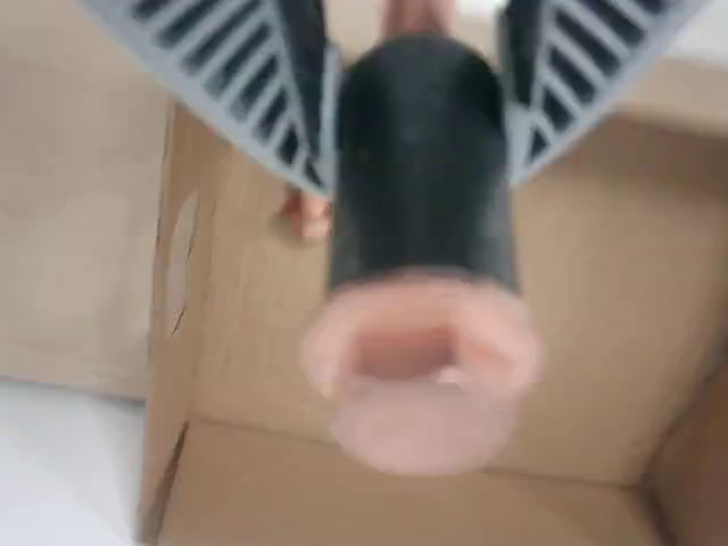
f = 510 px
Input: How far is point (204, 58) from where the picture was taken? Give it in cm.
Output: 9 centimetres
